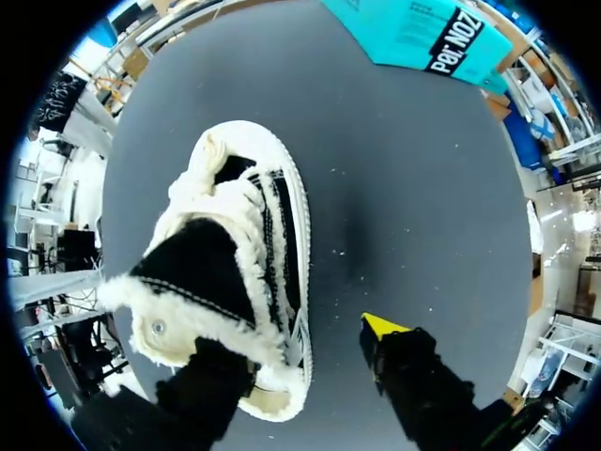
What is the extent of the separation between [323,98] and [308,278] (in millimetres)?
190

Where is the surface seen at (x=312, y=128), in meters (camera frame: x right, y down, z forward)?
(-0.001, -0.112, 0.174)

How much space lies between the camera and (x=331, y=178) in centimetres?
17.1

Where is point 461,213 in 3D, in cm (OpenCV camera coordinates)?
(16.1, -2.9, 16.9)

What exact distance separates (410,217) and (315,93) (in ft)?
0.552

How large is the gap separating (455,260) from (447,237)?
0.091 ft

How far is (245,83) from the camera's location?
0.178 metres

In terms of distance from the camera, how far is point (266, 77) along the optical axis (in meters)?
0.178

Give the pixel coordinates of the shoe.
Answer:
(235, 272)

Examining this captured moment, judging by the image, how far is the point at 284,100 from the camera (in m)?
0.176

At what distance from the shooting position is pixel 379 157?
0.171 meters

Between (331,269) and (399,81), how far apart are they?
0.252 meters

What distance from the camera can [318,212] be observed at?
170 mm

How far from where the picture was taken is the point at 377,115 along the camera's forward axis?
0.569 ft

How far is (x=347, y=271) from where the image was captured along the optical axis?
168 mm
